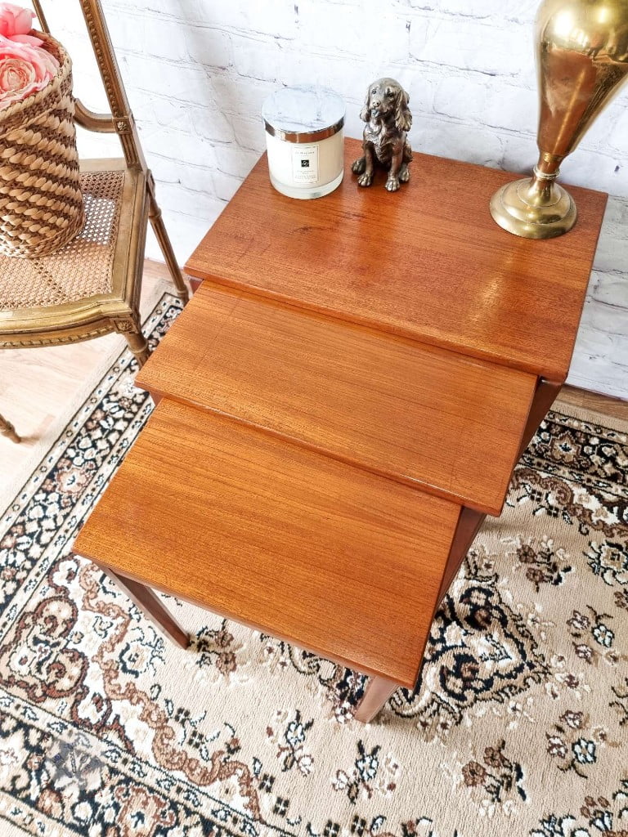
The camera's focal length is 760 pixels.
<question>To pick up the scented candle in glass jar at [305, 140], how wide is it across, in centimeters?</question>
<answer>About 9.0 centimeters across.</answer>
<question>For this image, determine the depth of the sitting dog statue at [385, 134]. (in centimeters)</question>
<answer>About 89.4 centimeters.</answer>
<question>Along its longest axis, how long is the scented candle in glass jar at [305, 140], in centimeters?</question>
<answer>13.2 centimeters.</answer>
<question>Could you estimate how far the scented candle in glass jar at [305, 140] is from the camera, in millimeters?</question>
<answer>Approximately 881 millimeters.</answer>
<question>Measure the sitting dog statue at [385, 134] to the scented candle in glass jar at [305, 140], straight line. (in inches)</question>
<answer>I get 3.8 inches.</answer>
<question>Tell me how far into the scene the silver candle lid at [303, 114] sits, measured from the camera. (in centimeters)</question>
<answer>89.2 centimeters from the camera.</answer>
